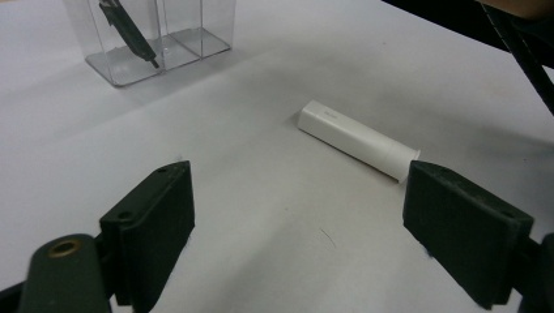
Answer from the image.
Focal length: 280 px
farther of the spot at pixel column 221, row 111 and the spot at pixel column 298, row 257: spot at pixel column 221, row 111
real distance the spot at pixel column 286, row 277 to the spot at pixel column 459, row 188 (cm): 10.1
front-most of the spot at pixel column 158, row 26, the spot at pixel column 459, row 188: spot at pixel column 459, row 188
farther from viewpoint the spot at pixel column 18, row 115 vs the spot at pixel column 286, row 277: spot at pixel column 18, row 115
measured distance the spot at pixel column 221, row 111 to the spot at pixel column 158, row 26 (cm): 8.0
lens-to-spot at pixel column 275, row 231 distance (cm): 16.5
